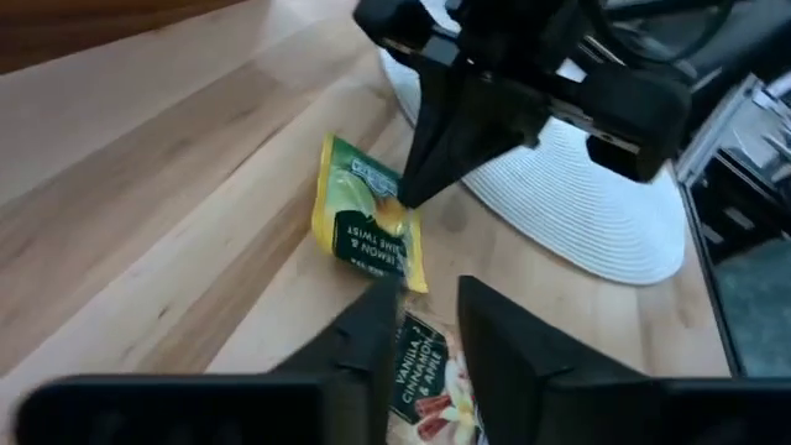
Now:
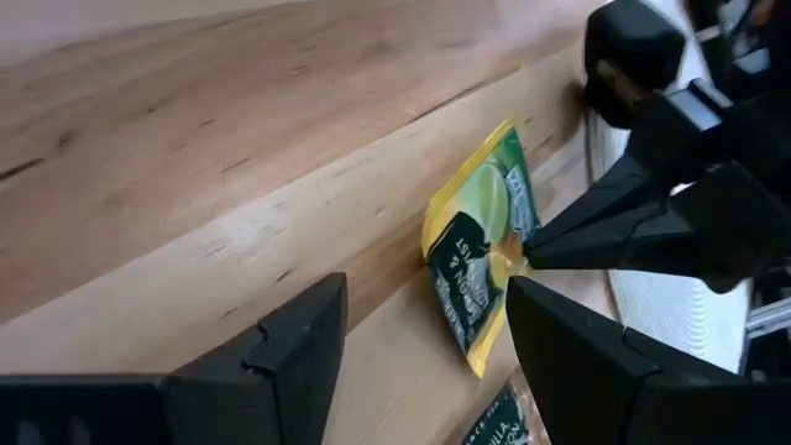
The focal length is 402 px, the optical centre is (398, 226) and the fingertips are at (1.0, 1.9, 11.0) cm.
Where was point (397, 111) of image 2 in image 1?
[212, 176]
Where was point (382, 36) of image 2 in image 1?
[177, 138]
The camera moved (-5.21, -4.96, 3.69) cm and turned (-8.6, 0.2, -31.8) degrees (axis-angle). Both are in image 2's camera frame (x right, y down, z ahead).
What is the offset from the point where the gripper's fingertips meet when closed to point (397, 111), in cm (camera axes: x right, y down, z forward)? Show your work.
In image 1: (212, 176)
Lens distortion: small
Corrected for the turn = (212, 176) rotated by (8.6, -0.2, 31.8) degrees = (275, 19)
Shift in x = 275 − 397 = -122 px
Pixels from centre = 275 − 398 = -123 px
Depth = (focal length × move right − pixels from centre × move ahead) / shift = (402 × (-5.21) − (-123) × 3.69) / (-122) = (-2094.42 − (-453.87)) / (-122) = -1640.55 / (-122) = 13.4 cm
Right of the camera = (x − centre x) × depth / focal length = (397 − 398) × 13.4 / 402 = 0.0 cm
Down from the camera = (y − centre y) × depth / focal length = (111 − 226) × 13.4 / 402 = -3.8 cm
Offset = (right, down, depth) − fingertips = (0.0, -3.8, 13.4) − (1.0, 1.9, 11.0) = (-1.0, -5.7, 2.4) cm
Between the fingers? no
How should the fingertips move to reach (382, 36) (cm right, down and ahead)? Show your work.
In image 1: (177, 138)
Lens distortion: small
Corrected for the turn = (177, 138) rotated by (8.6, -0.2, 31.8) degrees = (262, -39)
Shift in x = 262 − 382 = -120 px
Pixels from centre = 262 − 398 = -136 px
Depth = (focal length × move right − pixels from centre × move ahead) / shift = (402 × (-5.21) − (-136) × 3.69) / (-120) = (-2094.42 − (-501.84)) / (-120) = -1592.58 / (-120) = 13.3 cm
Right of the camera = (x − centre x) × depth / focal length = (382 − 398) × 13.3 / 402 = -0.5 cm
Down from the camera = (y − centre y) × depth / focal length = (36 − 226) × 13.3 / 402 = -6.3 cm
Offset = (right, down, depth) − fingertips = (-0.5, -6.3, 13.3) − (1.0, 1.9, 11.0) = (-1.5, -8.2, 2.3) cm
Between the fingers? no
